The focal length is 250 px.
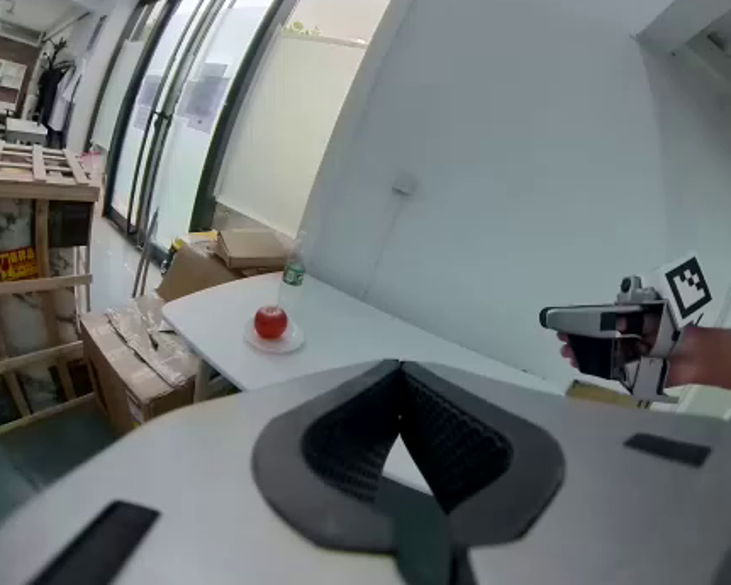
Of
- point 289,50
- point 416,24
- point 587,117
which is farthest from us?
point 289,50

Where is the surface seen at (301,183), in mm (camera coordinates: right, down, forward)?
(-374, -595, 1339)

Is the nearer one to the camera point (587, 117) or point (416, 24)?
point (587, 117)

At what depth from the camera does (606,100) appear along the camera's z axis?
58.6 cm

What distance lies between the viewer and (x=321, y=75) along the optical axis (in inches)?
45.77

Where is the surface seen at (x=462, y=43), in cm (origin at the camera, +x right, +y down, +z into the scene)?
(37.4, -101.3, 69.3)

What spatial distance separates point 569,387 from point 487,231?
0.839 m

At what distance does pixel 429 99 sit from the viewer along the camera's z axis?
0.805 metres

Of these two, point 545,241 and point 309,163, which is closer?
point 545,241

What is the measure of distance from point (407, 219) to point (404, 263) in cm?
17.8

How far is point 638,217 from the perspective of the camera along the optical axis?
68.6cm

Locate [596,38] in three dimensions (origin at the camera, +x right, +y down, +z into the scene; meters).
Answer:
(0.995, -1.078, 0.492)

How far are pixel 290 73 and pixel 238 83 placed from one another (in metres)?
0.388

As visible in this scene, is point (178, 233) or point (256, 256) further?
point (178, 233)

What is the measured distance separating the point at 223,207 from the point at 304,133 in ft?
2.507

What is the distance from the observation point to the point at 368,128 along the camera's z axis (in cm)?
90.3

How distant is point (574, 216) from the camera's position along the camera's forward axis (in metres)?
0.771

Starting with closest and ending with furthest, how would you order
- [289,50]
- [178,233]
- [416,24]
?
[416,24], [289,50], [178,233]

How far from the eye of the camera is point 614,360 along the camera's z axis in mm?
225

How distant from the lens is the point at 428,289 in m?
1.007

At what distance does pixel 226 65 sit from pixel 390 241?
1793 mm

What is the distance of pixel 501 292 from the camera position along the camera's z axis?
3.051ft

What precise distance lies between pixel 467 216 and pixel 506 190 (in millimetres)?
184
